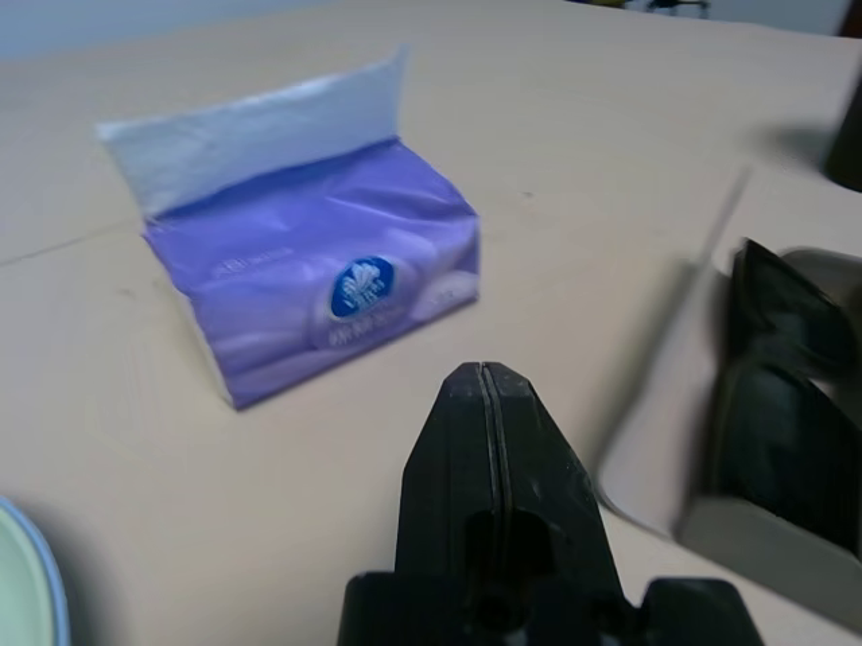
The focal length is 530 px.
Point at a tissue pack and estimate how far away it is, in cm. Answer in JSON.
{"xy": [317, 288], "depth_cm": 18.9}
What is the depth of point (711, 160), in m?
0.349
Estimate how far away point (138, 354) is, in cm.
23.3
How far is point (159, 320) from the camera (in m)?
0.252
